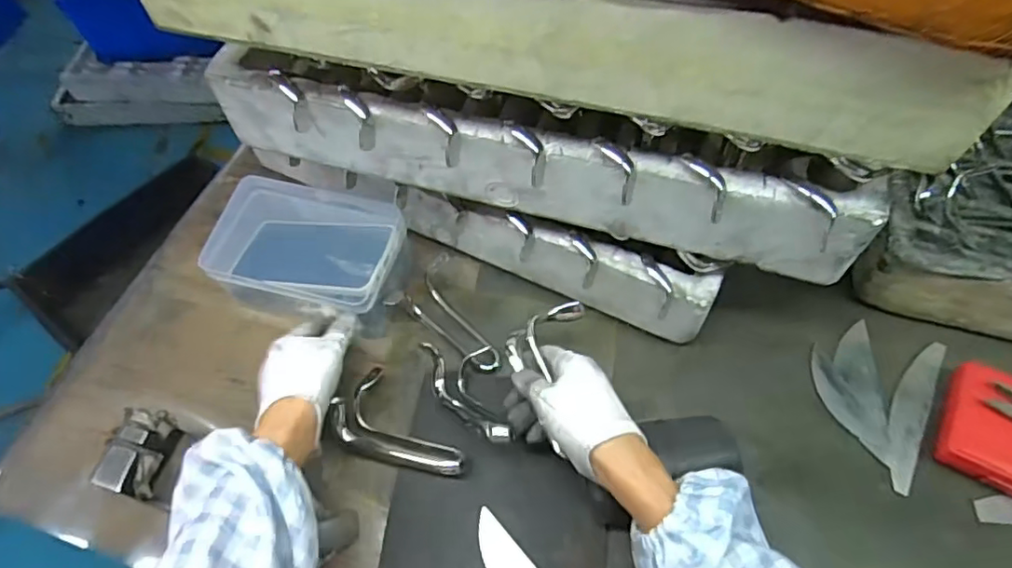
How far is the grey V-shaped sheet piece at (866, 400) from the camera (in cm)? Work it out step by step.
Edges: (938, 342), (897, 494)
True size ≈ 14.5 cm
Size in the image = sqrt((938 - 897)^2 + (494 - 342)^2) = 157 px
Focal length ≈ 600 px
Depth = focal length * true size / size in the image = 600 * 14.5 / 157 = 55.4 cm
